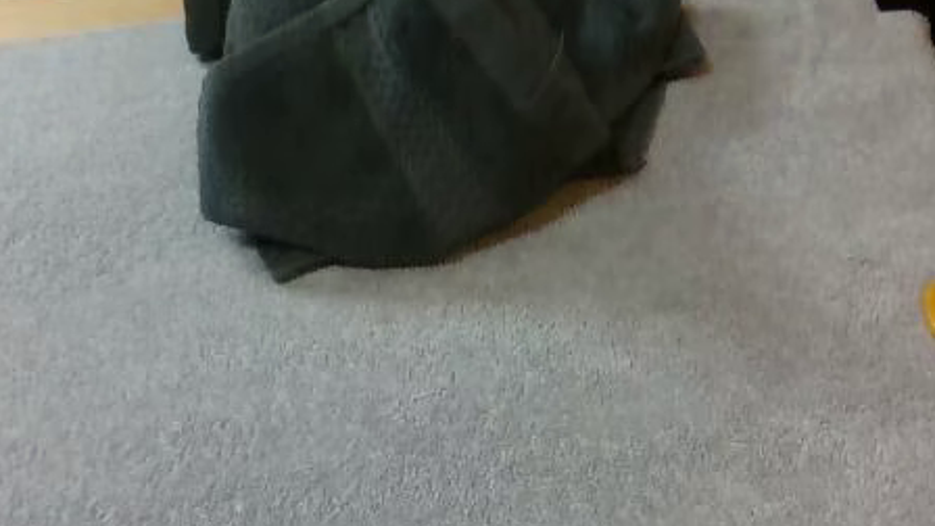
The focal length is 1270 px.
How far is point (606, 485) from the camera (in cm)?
43.0
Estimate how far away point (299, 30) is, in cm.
49.5
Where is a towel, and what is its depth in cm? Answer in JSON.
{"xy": [428, 82], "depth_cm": 49.3}
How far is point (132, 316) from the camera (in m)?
0.534
